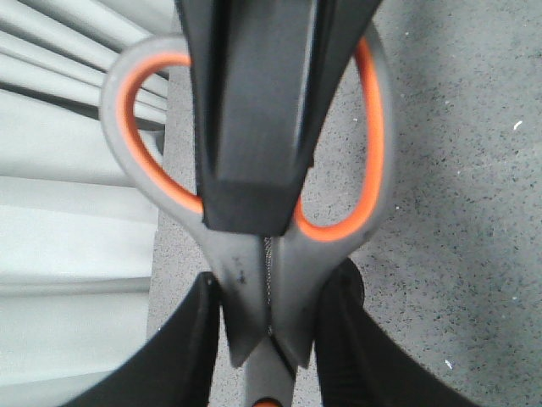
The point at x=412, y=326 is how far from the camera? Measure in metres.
0.351 metres.
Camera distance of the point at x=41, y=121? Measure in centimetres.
52.6 centimetres.
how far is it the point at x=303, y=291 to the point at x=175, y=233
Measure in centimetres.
47.8 centimetres.
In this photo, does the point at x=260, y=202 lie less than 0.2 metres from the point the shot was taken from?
Yes.
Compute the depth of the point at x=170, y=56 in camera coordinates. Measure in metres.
0.097 metres.
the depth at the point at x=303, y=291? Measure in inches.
4.3 inches.
